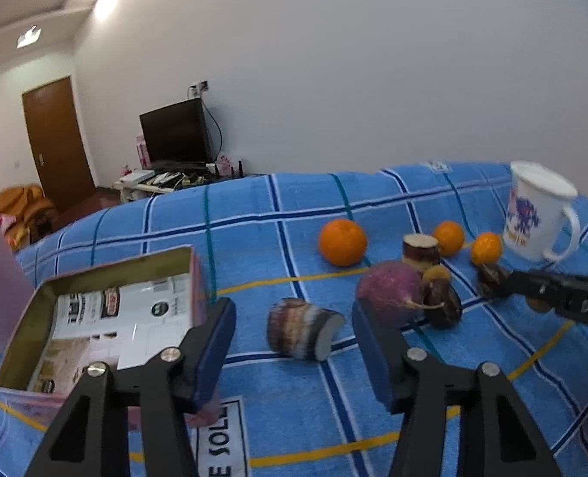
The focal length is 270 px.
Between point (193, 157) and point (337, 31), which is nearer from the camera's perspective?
point (337, 31)

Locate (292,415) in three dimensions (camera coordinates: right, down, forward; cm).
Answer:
(-0.1, 10.7, 13.4)

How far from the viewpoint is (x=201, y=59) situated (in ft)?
4.49

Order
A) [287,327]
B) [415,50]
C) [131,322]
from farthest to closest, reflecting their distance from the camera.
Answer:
[415,50], [131,322], [287,327]

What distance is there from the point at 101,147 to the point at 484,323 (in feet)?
12.95

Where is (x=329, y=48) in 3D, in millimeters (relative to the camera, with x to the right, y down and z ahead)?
(171, -909, 1014)

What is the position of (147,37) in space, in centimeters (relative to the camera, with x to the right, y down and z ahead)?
(-121.8, -167.5, 145.9)

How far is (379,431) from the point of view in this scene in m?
0.12

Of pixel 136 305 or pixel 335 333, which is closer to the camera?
pixel 335 333

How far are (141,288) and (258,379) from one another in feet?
0.51

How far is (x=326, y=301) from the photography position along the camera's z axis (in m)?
0.22

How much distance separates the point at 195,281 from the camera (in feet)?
0.63

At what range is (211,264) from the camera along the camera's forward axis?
0.26 m

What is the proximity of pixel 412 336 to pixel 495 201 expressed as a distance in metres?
0.26

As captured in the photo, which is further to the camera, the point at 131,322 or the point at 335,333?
the point at 131,322

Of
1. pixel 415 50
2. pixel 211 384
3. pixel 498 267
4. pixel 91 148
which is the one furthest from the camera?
pixel 91 148

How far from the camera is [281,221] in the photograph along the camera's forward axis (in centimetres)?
28.3

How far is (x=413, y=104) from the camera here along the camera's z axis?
0.97 m

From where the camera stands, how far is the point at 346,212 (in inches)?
11.31

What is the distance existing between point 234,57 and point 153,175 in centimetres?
114.7

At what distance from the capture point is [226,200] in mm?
291

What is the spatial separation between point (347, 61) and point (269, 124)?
0.57 metres

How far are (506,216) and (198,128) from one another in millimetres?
1662
